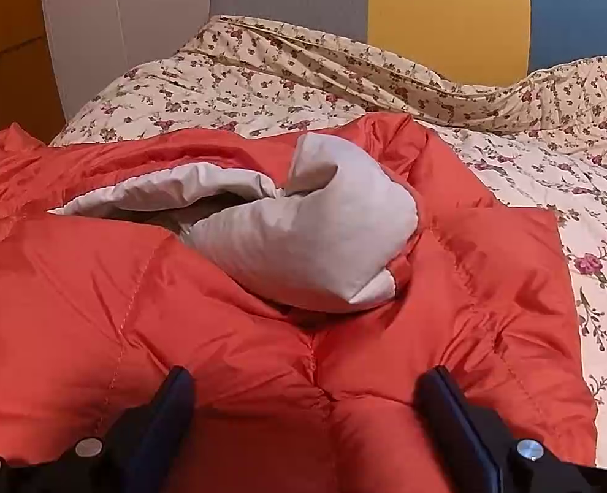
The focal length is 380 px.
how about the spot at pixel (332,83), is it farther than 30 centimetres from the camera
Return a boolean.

True

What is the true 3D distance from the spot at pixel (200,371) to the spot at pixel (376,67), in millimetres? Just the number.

742

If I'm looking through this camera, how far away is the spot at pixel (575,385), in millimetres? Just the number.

92

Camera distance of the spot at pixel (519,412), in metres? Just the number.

0.085

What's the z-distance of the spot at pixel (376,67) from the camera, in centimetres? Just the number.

70.1

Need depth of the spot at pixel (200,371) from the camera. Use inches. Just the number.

4.2

